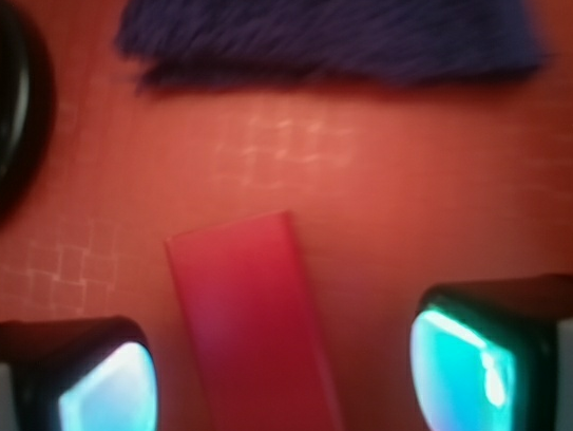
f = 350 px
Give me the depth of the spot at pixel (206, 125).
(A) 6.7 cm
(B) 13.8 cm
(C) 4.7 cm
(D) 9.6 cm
(D) 9.6 cm
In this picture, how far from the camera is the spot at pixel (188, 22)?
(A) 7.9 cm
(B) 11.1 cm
(A) 7.9 cm
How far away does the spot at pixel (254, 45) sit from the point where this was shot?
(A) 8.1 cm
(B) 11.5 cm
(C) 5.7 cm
(A) 8.1 cm
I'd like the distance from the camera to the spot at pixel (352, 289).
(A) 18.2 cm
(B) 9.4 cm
(B) 9.4 cm
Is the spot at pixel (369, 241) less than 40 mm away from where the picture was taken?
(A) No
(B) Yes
(A) No
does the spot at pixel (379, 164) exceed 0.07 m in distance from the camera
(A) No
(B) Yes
(B) Yes
